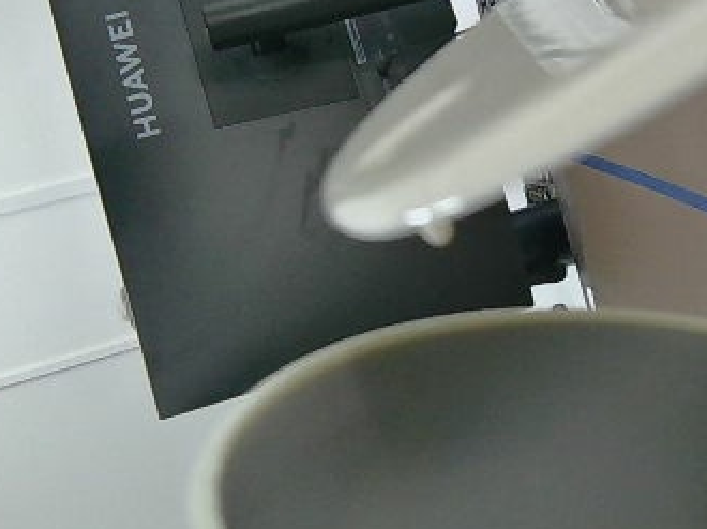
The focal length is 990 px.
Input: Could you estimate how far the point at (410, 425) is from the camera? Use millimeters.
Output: 145 millimeters.
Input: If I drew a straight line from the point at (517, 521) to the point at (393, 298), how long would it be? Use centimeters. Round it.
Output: 67 centimeters.
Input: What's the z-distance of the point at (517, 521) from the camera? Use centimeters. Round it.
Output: 15 centimeters.
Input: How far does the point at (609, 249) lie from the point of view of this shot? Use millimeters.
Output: 707 millimeters.
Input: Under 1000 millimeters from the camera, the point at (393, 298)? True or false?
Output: True.
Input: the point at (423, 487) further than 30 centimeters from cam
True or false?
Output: False.
